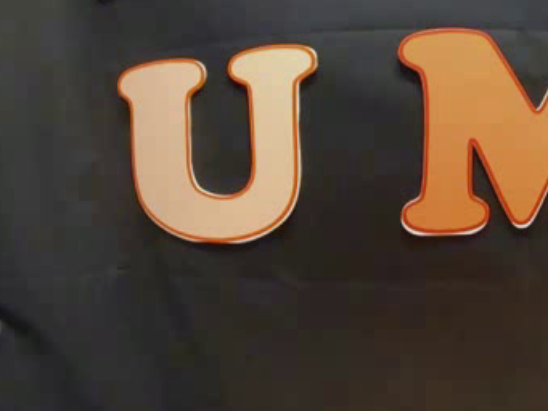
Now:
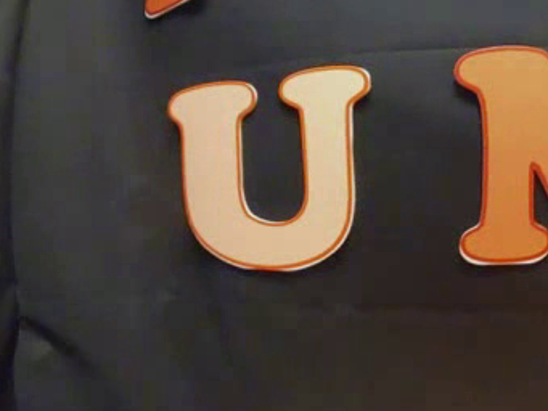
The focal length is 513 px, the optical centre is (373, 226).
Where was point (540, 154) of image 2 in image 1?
[479, 131]
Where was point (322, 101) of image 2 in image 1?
[269, 79]
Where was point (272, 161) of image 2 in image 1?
[220, 137]
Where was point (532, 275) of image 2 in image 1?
[470, 246]
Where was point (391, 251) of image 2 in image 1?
[335, 223]
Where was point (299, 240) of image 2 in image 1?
[246, 212]
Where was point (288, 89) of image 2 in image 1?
[237, 66]
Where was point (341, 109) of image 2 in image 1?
[288, 87]
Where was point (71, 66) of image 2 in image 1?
[23, 45]
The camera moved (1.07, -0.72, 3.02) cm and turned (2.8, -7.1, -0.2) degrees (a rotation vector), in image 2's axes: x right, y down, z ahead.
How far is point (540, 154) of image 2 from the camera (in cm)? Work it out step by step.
Same point in image 1: (479, 131)
Lens distortion: too large to triangulate
Depth by eye: about 66.8 cm
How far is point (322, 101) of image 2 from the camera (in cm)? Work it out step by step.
Same point in image 1: (269, 79)
Lens distortion: too large to triangulate
Depth by eye: about 72.1 cm
